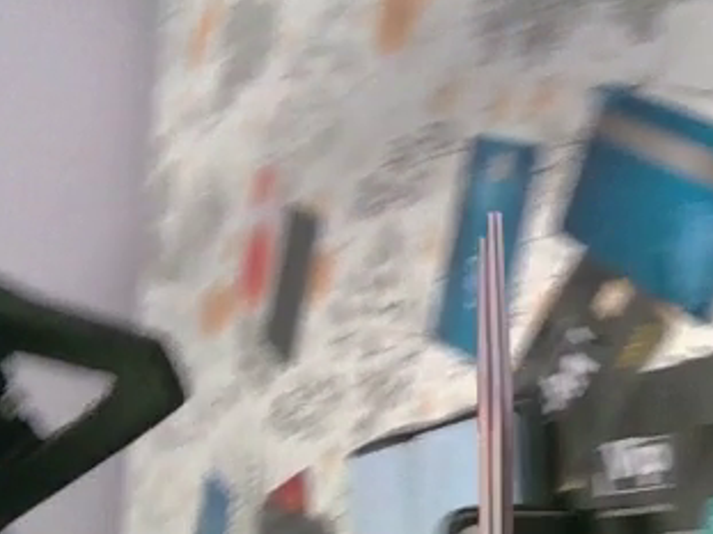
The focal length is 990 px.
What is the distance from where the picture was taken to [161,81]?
0.903 m

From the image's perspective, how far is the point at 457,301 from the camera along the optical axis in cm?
39.4

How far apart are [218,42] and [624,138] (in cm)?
49.8

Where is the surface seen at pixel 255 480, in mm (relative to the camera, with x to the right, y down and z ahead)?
(-56, 123, 574)

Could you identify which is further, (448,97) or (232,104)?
(232,104)

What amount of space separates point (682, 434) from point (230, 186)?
18.45 inches

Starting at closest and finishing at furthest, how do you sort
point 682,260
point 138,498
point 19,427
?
point 19,427
point 682,260
point 138,498

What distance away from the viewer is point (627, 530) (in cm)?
28.3

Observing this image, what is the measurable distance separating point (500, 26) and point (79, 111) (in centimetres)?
61.8

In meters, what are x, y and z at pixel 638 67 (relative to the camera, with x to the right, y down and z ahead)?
(0.090, -0.064, 0.309)

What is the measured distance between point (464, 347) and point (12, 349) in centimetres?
20.9

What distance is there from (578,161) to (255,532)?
0.325 metres

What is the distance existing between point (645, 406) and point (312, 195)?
0.297 metres

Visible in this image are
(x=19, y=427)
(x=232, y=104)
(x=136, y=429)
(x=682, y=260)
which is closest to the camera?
(x=136, y=429)

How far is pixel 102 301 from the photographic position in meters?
0.910

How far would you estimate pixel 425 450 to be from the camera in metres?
0.390

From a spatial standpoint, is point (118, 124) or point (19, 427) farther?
point (118, 124)

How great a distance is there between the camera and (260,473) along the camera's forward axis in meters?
0.570

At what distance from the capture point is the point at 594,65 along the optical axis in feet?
1.086

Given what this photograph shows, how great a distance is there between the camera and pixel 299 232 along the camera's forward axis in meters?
0.561

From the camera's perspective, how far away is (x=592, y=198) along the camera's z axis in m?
0.322

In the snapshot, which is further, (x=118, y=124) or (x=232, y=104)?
(x=118, y=124)

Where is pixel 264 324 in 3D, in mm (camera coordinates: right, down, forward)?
(-52, 35, 594)
